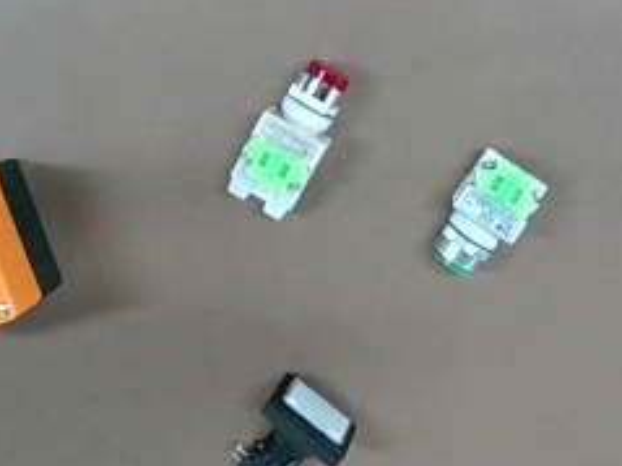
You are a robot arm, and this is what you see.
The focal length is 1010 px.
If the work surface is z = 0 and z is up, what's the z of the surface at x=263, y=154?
1.1 inches
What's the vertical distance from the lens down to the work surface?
21.3 inches
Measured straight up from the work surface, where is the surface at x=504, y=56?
0.0 inches
